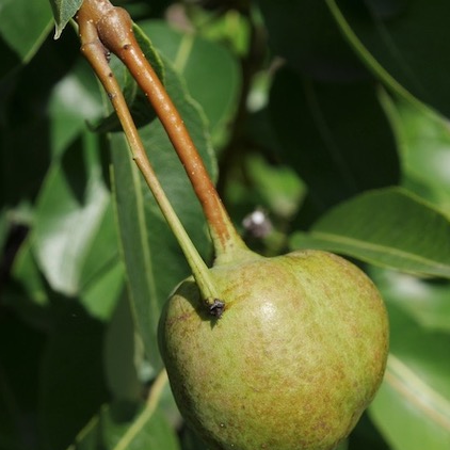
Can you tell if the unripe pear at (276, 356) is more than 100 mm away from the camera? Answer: Yes
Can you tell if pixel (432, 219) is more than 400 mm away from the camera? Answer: No
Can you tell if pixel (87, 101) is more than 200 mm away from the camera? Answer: Yes
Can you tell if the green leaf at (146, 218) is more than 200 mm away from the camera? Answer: Yes
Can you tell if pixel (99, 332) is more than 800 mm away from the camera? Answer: No
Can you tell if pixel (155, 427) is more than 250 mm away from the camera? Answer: Yes
